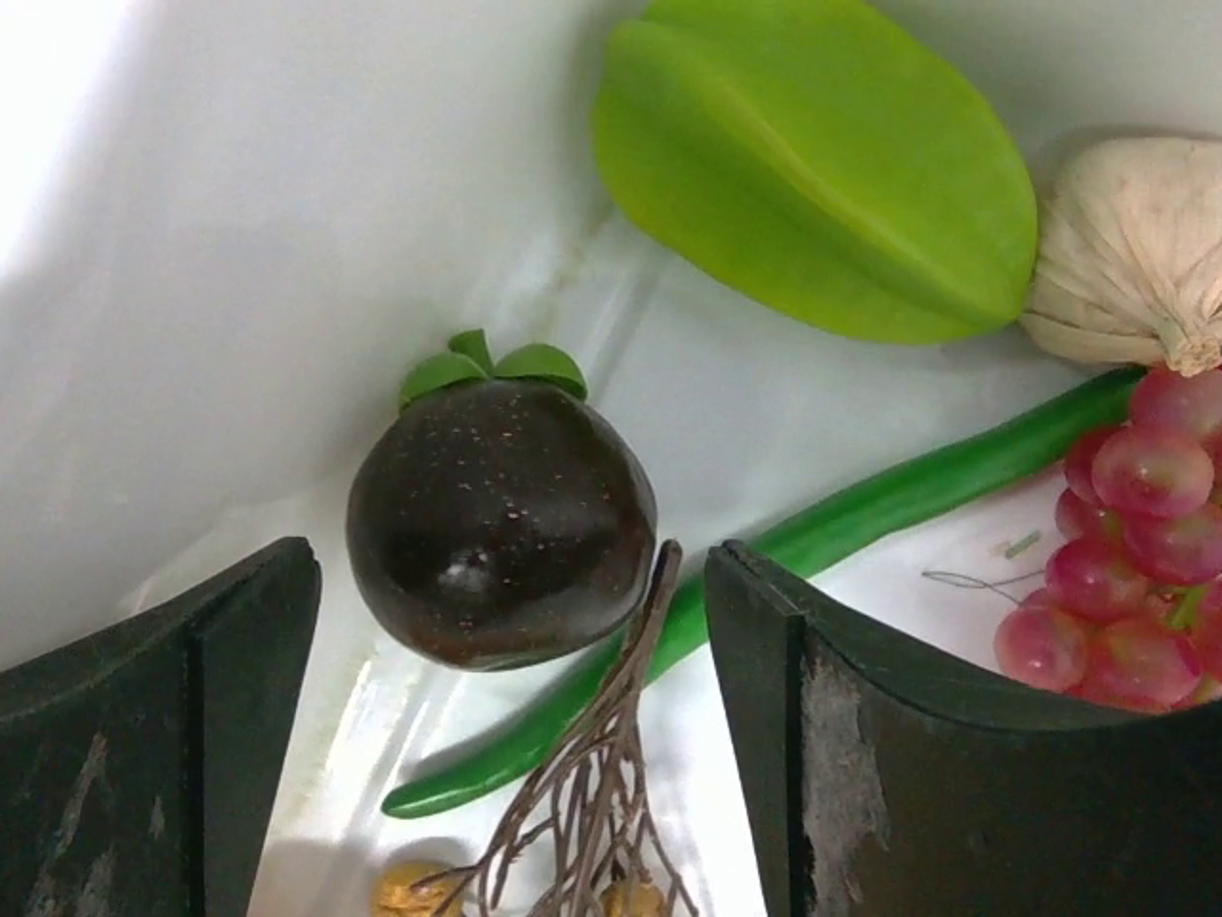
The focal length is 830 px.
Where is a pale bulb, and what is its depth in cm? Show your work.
Position in the image: (1158, 249)
Edges: (1154, 365), (1176, 136)
Span in pixels = sqrt((1176 - 1154)^2 + (365 - 136)^2) = 230 px
Physical span: about 4.3 cm
Depth = focal length * physical span / span in pixels = 830 * 4.3 / 230 = 15.5 cm
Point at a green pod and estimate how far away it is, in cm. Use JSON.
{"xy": [860, 505], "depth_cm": 19.2}
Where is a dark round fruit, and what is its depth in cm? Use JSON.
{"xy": [499, 524], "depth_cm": 14.6}
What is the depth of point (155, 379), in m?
0.09
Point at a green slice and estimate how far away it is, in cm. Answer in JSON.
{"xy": [814, 163], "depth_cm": 14.1}
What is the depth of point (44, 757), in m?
0.07
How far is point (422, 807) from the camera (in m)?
0.21
